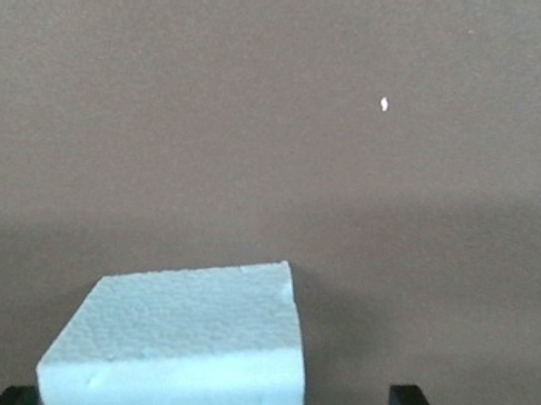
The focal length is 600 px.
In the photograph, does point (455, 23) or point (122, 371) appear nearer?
point (122, 371)

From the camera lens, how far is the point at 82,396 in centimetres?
12.1

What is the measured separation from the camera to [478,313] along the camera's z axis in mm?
187

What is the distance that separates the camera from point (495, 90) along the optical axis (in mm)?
174

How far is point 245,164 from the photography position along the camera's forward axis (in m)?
0.174

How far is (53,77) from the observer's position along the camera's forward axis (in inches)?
6.54

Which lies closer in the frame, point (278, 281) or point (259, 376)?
point (259, 376)

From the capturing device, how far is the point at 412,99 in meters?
0.173

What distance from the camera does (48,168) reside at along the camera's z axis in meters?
0.171

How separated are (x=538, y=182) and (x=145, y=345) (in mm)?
124

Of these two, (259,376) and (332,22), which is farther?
(332,22)

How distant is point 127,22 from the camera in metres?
0.164

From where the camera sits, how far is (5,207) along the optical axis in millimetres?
173

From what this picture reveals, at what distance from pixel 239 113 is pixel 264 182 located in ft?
0.070

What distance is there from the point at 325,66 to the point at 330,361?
0.090 meters

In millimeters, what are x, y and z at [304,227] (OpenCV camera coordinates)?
(10, 7, 179)

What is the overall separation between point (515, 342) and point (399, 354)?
36mm

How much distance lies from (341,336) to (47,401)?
0.310 feet

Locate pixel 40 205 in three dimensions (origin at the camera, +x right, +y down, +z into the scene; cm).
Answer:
(-6.8, 0.1, 17.3)

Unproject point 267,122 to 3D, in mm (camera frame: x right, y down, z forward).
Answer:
(-1, -23, 172)

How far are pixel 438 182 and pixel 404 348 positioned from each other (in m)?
0.053
